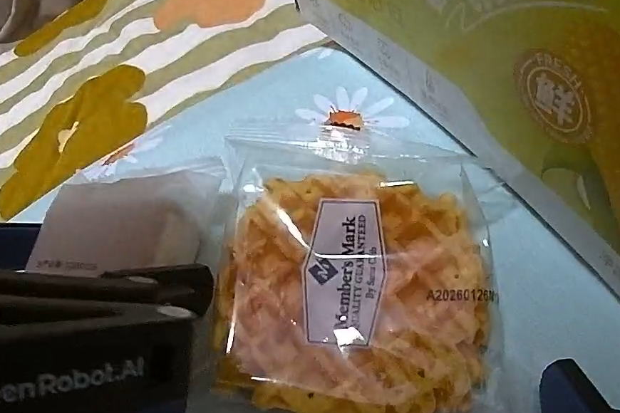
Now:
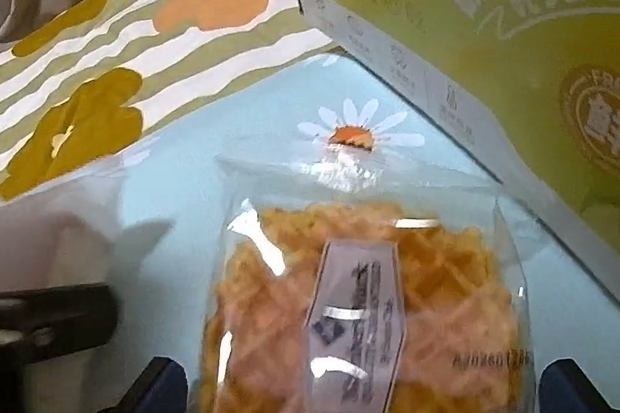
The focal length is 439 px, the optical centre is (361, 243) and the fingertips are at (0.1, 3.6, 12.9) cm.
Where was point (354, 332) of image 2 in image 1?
[344, 274]
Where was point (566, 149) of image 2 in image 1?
[524, 122]
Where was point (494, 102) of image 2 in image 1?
[465, 86]
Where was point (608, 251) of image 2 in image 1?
[567, 209]
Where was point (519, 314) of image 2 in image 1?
[484, 260]
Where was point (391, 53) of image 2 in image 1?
[378, 46]
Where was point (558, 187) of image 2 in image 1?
[520, 156]
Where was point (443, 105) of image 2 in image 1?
[424, 90]
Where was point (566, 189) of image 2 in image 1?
[527, 156]
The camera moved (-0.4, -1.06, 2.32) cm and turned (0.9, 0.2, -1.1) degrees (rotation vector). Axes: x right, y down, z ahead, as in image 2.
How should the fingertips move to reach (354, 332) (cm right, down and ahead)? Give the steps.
In image 1: (344, 274)
Lens distortion: small
Corrected for the turn = (344, 274) rotated by (-0.9, -0.2, 1.1) degrees = (342, 281)
Parallax in y = 281 − 332 = -51 px
Pixels from centre = 281 − 243 = 38 px
Depth = (focal length × move down − pixels from centre × move ahead) / parallax = (439 × (-1.06) − 38 × 2.32) / (-51) = (-465.34 − 88.16) / (-51) = -553.5 / (-51) = 10.9 cm
Right of the camera = (x − centre x) × depth / focal length = (354 − 361) × 10.9 / 439 = -0.2 cm
Down from the camera = (y − centre y) × depth / focal length = (332 − 243) × 10.9 / 439 = 2.2 cm
From the fingertips = (right, down, depth) − fingertips = (-0.2, 2.2, 10.9) − (0.1, 3.6, 12.9) = (-0.3, -1.4, -2.0) cm
Is that point where the fingertips would close? no
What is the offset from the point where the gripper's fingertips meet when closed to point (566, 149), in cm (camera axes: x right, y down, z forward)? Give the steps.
In image 1: (524, 122)
Lens distortion: too large to triangulate
Estimated depth ≈ 11.5 cm
Right of the camera ≈ 5.9 cm
Down from the camera ≈ -2.7 cm
From the fingertips = (right, down, depth) − fingertips = (5.9, -2.7, 11.5) − (0.1, 3.6, 12.9) = (5.8, -6.3, -1.4) cm
Is that point where the fingertips would close? no
